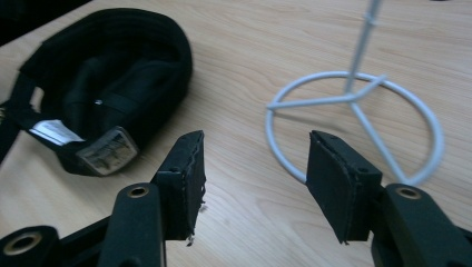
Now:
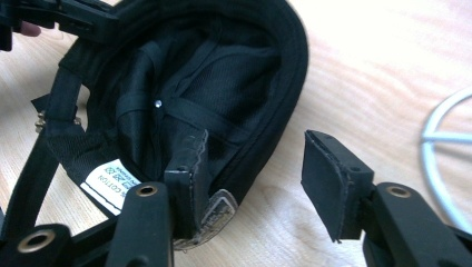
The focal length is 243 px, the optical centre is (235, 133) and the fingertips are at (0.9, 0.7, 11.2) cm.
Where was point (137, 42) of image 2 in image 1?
[82, 58]
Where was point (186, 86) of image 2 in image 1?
[116, 86]
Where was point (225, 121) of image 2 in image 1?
[141, 106]
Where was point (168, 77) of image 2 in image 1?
[108, 83]
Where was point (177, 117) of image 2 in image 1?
[109, 105]
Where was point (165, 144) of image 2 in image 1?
[100, 124]
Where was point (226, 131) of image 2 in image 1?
[141, 112]
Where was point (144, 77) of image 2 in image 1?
[85, 81]
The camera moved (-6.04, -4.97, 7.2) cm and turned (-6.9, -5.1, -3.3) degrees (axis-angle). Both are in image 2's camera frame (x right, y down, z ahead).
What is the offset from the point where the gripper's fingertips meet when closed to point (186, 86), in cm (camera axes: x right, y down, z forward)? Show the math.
In image 1: (116, 86)
Lens distortion: small
Without the rotation = (116, 86) rotated by (6.9, 5.1, 3.3) degrees = (142, 51)
Shift in x = 142 - 186 = -44 px
Pixels from centre = 142 - 235 = -93 px
Depth = (focal length × move right - pixels from centre × move ahead) / shift = (243 × (-6.04) - (-93) × 7.2) / (-44) = (-1467.72 - (-669.6)) / (-44) = -798.12 / (-44) = 18.1 cm
Right of the camera = (x - centre x) × depth / focal length = (186 - 235) × 18.1 / 243 = -3.6 cm
Down from the camera = (y - centre y) × depth / focal length = (86 - 133) × 18.1 / 243 = -3.5 cm
Offset = (right, down, depth) - fingertips = (-3.6, -3.5, 18.1) - (0.9, 0.7, 11.2) = (-4.5, -4.2, 6.9) cm
Between the fingers? no
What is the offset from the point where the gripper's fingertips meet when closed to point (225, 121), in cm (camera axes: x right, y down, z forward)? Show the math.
In image 1: (141, 106)
Lens distortion: small
Without the rotation = (141, 106) rotated by (6.9, 5.1, 3.3) degrees = (166, 72)
Shift in x = 166 - 225 = -59 px
Pixels from centre = 166 - 235 = -69 px
Depth = (focal length × move right - pixels from centre × move ahead) / shift = (243 × (-6.04) - (-69) × 7.2) / (-59) = (-1467.72 - (-496.8)) / (-59) = -970.92 / (-59) = 16.5 cm
Right of the camera = (x - centre x) × depth / focal length = (225 - 235) × 16.5 / 243 = -0.7 cm
Down from the camera = (y - centre y) × depth / focal length = (121 - 133) × 16.5 / 243 = -0.8 cm
Offset = (right, down, depth) - fingertips = (-0.7, -0.8, 16.5) - (0.9, 0.7, 11.2) = (-1.6, -1.5, 5.3) cm
Between the fingers? no
